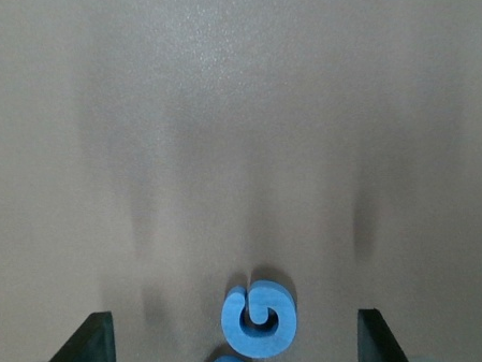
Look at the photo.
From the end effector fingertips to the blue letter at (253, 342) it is 1.9 cm.
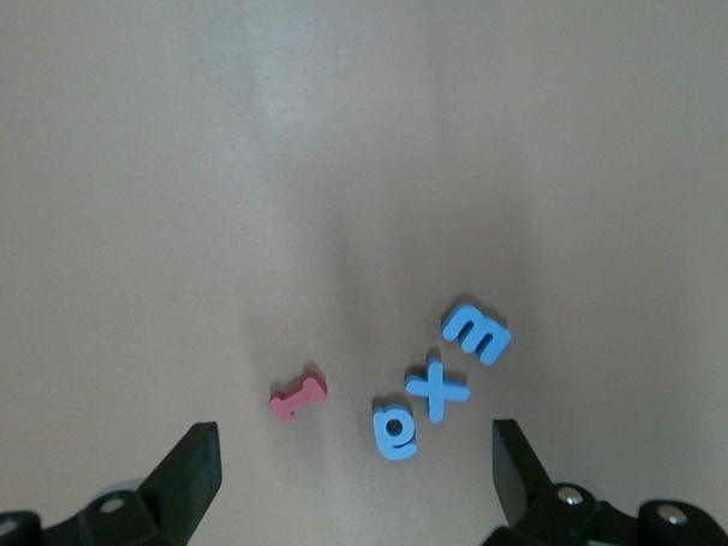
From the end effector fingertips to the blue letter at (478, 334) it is 12.4 cm.
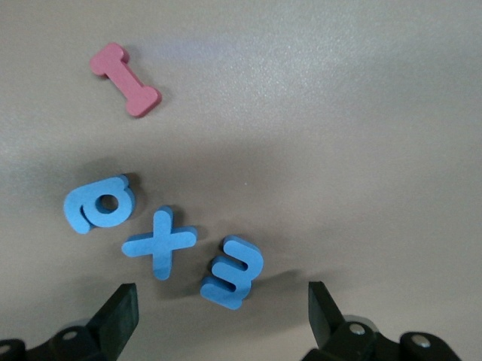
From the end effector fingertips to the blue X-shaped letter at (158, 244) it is 4.5 cm.
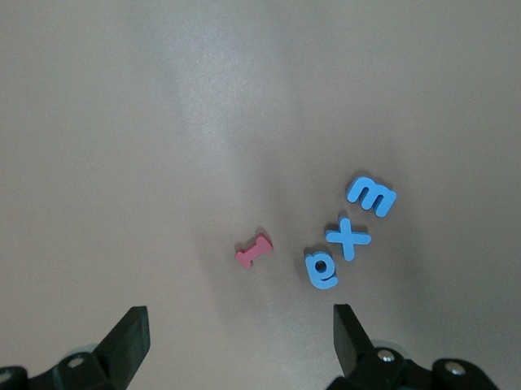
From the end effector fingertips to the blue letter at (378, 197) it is 16.2 cm.
